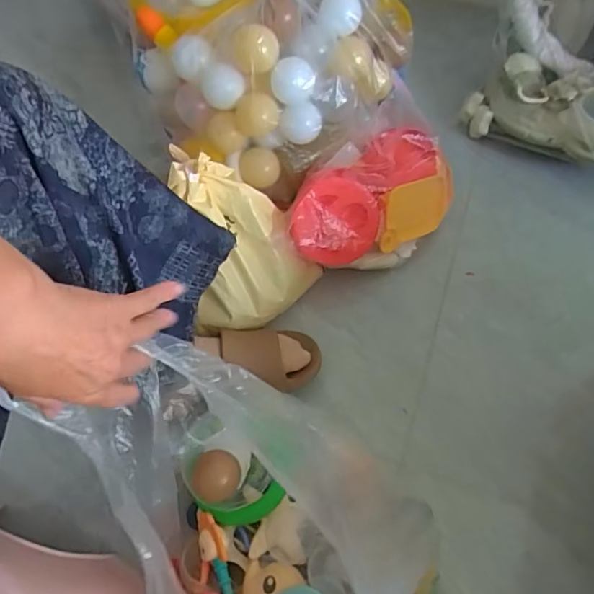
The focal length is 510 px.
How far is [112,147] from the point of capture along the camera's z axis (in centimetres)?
46.9

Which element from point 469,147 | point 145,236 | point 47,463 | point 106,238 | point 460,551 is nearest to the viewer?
point 106,238

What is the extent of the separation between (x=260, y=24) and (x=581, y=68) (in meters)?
0.486

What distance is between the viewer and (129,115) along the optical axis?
1086 millimetres

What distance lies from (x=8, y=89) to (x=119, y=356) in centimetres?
20.4

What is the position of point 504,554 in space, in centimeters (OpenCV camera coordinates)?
(23.8, 29.6, 58.6)

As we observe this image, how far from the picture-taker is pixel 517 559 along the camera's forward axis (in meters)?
0.583

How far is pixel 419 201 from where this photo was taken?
27.30 inches

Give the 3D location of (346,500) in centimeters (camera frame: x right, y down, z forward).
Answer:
(4.1, 16.7, 41.9)

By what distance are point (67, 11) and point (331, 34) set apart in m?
0.686

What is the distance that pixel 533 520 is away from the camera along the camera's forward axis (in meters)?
0.604

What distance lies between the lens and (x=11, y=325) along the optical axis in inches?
11.27

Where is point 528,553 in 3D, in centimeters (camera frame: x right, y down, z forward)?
(26.5, 29.4, 58.5)

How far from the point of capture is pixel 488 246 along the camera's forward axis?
29.67 inches

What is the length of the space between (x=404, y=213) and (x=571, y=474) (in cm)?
38.4

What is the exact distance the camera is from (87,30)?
1039 millimetres

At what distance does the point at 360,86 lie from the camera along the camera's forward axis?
637mm

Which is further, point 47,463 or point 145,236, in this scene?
point 47,463

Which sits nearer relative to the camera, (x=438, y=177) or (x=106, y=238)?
(x=106, y=238)

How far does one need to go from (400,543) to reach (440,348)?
33.5cm

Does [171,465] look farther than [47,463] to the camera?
No

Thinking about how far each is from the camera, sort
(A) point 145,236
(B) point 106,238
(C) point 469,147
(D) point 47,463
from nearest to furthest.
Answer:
(B) point 106,238
(A) point 145,236
(D) point 47,463
(C) point 469,147

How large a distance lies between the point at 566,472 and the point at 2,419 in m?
0.620
